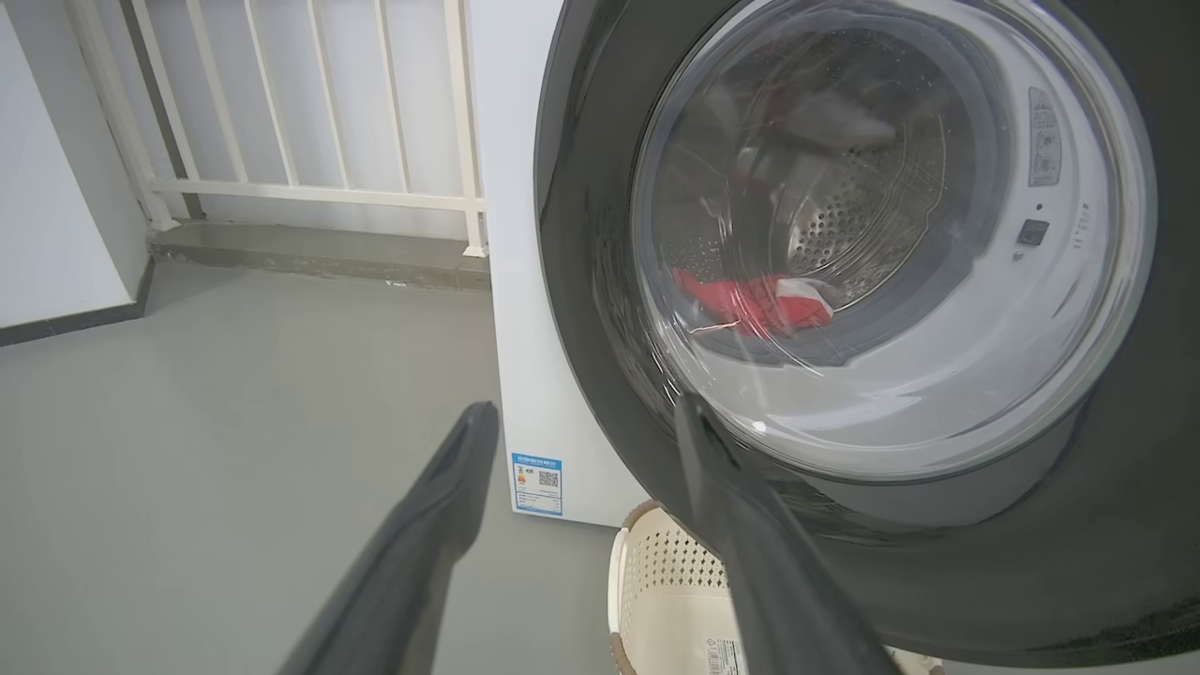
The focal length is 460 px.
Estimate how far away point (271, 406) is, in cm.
75.0
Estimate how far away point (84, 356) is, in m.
0.825
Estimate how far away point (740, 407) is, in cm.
48.3
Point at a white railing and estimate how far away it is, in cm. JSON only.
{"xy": [156, 186], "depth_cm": 113.1}
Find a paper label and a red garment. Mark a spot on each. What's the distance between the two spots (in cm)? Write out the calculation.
Paper label: pixel (535, 470), depth ~ 55.5 cm
Red garment: pixel (747, 303), depth ~ 48.1 cm
Offset in the image plane ~ 30.3 cm
Depth offset = 55.5 - 48.1 = 7.4 cm
Distance = sqrt(offset in the image plane**2 + depth offset**2) = sqrt(30.3**2 + 7.4**2) = 31.2 cm
